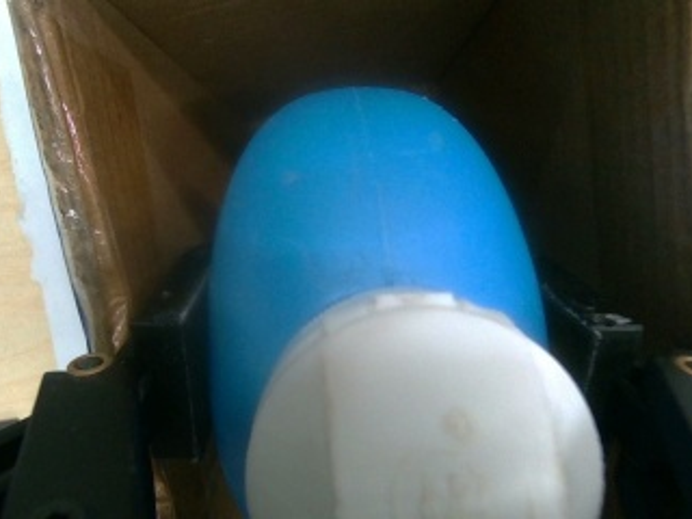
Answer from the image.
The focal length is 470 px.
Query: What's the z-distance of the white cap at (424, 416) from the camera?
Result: 2.1 inches
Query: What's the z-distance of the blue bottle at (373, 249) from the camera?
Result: 2.9 inches
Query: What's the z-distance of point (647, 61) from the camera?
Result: 3.4 inches
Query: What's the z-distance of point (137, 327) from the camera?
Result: 2.8 inches
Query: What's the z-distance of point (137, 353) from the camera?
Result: 2.8 inches
